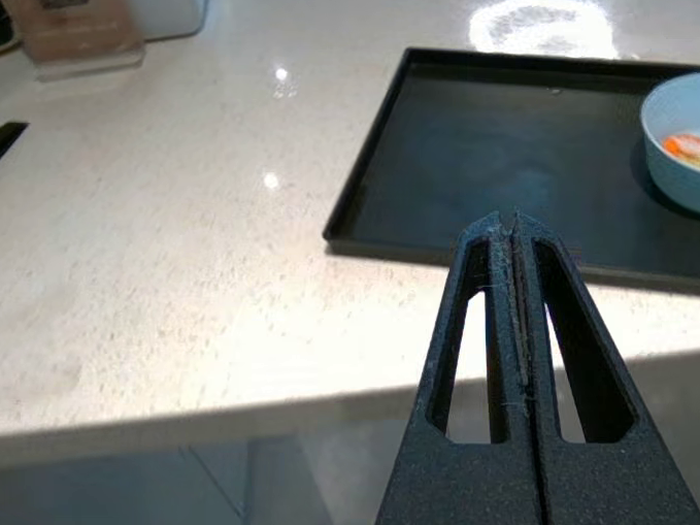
Find the distance between the point at (x=167, y=519) and the camera. (Unit: centimetres) Just the number. 77.7
how far away is the point at (x=9, y=80) from the camera in this shot
(Unit: centimetres) Just the number. 64.8
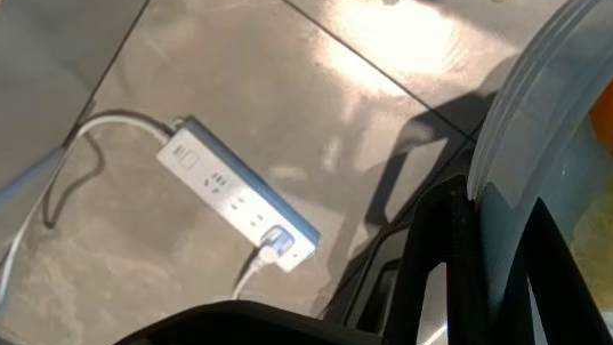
Find the distance between the point at (x=280, y=17) and the camera. (Unit: centimetres) Just the number. 83.1
how far away is the point at (x=260, y=182) from the camera in this shot
(Unit: centimetres) Just the number. 90.3
